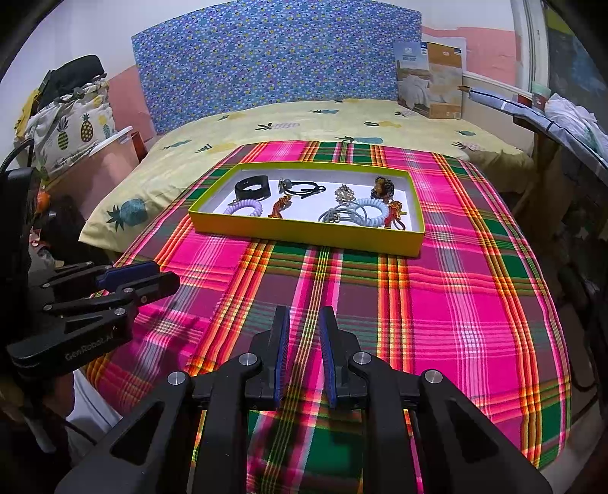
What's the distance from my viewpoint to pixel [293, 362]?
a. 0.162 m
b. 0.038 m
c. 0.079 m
a
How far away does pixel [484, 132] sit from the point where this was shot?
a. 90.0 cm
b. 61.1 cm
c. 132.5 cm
a
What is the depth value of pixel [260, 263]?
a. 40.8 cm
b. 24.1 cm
b
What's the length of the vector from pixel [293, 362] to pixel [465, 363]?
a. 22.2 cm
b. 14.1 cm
b
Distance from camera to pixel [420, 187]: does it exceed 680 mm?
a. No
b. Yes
a
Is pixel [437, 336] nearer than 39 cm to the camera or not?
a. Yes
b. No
a
